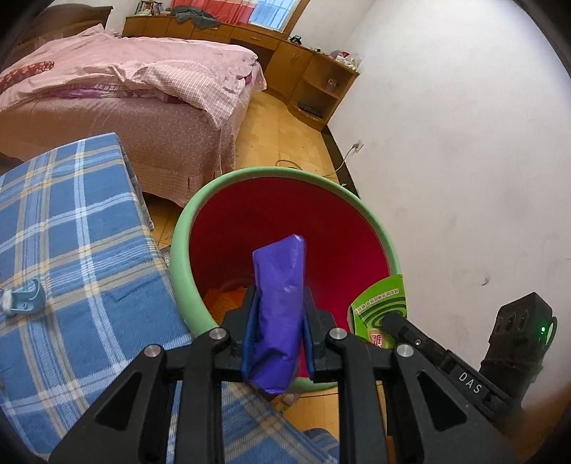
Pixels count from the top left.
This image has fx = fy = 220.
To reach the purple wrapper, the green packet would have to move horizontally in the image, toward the left.
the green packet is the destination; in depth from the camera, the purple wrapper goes farther
